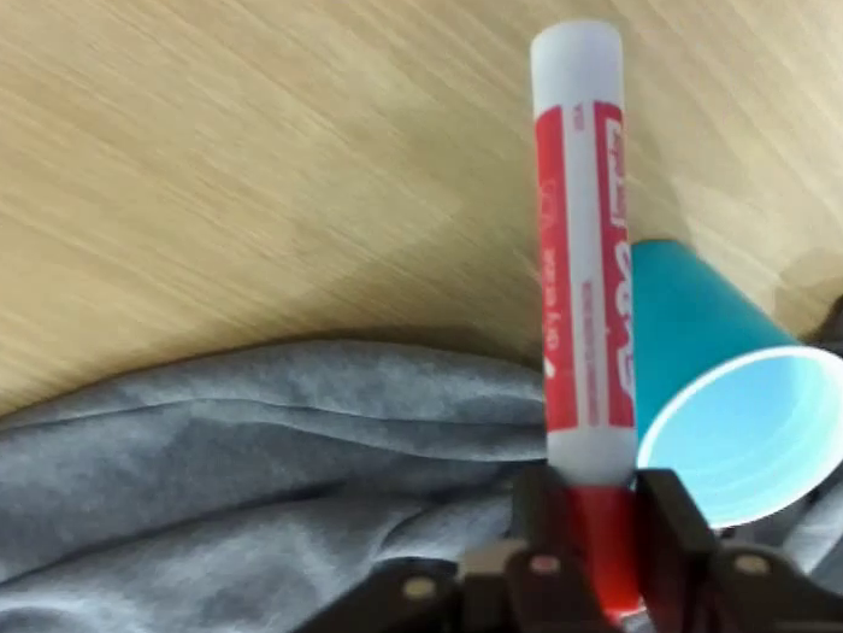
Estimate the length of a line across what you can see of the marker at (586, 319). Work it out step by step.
True size ≈ 1.7 cm
Opposite edges: (542, 321), (631, 318)
Size in pixels = √((631 - 542)² + (321 - 318)²) = 89 px
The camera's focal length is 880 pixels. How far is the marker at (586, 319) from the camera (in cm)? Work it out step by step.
Distance = focal length × true size / size in pixels = 880 × 1.7 / 89 = 16.8 cm
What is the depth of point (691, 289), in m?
0.377
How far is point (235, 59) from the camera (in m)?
0.333
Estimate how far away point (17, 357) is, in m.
0.399
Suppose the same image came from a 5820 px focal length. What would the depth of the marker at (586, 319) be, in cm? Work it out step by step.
Distance = focal length × true size / size in pixels = 5820 × 1.7 / 89 = 111.2 cm
